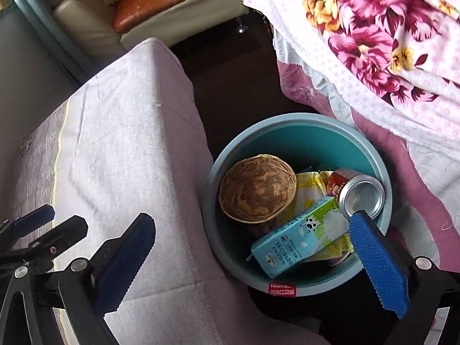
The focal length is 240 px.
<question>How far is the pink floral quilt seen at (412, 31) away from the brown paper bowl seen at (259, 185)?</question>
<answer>The 3D distance between the pink floral quilt seen at (412, 31) and the brown paper bowl seen at (259, 185) comes to 286mm.</answer>
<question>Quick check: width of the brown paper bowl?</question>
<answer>The real-world width of the brown paper bowl is close to 106mm.</answer>
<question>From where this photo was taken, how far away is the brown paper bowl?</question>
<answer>The camera sees the brown paper bowl at a depth of 339mm.</answer>
